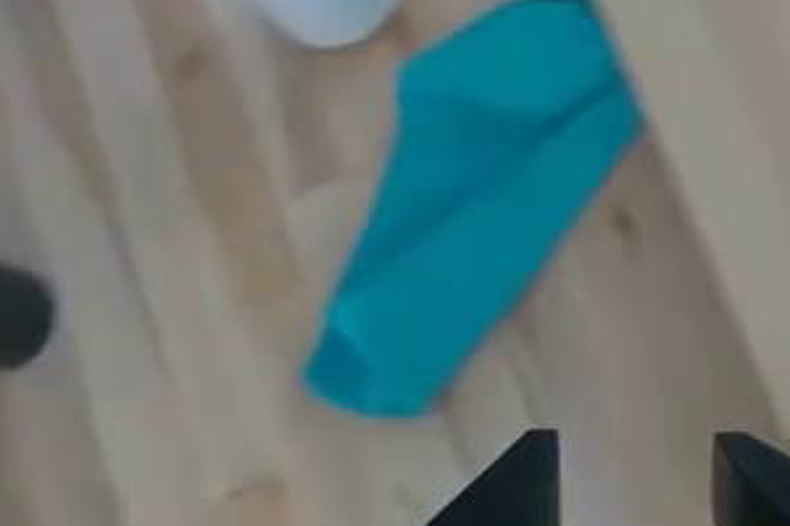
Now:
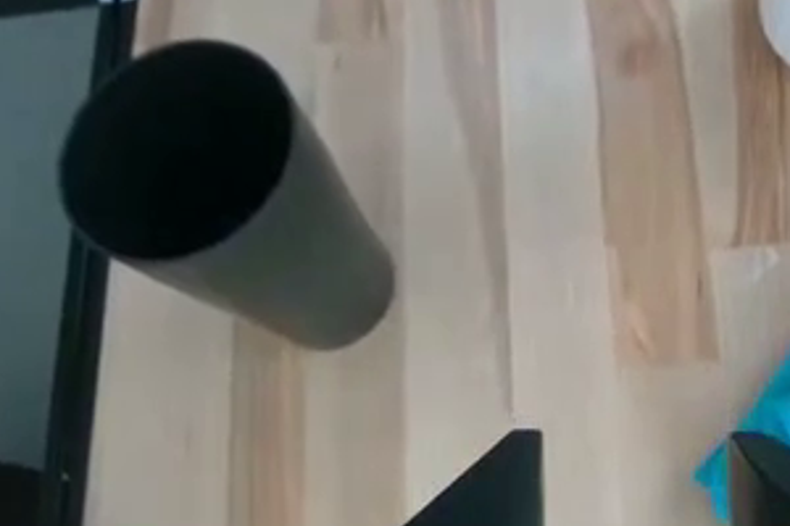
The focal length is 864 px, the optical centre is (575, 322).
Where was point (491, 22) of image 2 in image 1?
[69, 67]
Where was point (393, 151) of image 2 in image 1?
[22, 197]
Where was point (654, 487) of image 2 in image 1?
[280, 392]
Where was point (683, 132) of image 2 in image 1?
[239, 115]
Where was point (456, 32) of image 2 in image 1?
[44, 84]
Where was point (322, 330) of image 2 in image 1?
out of view
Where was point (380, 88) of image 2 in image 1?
out of view
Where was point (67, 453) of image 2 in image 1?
out of view
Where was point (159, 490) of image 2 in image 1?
out of view
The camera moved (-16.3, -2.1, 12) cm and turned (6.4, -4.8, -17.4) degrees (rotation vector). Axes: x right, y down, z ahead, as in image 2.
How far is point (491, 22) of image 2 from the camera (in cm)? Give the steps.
In image 1: (69, 67)
Lens distortion: small
Without the rotation = (69, 67) rotated by (-6.4, 4.8, 17.4) degrees = (252, 58)
Parallax in x = 252 - 491 = -239 px
Pixels from centre = 252 - 575 = -323 px
Depth = (focal length × move right - pixels from centre × move ahead) / parallax = (864 × (-16.3) - (-323) × 12) / (-239) = (-14083.2 - (-3876)) / (-239) = -10207.2 / (-239) = 42.7 cm
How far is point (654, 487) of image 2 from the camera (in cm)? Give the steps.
In image 1: (280, 392)
Lens distortion: small
Without the rotation = (280, 392) rotated by (-6.4, 4.8, 17.4) degrees = (334, 406)
Parallax in x = 334 - 654 = -320 px
Pixels from centre = 334 - 575 = -241 px
Depth = (focal length × move right - pixels from centre × move ahead) / parallax = (864 × (-16.3) - (-241) × 12) / (-320) = (-14083.2 - (-2892)) / (-320) = -11191.2 / (-320) = 35.0 cm
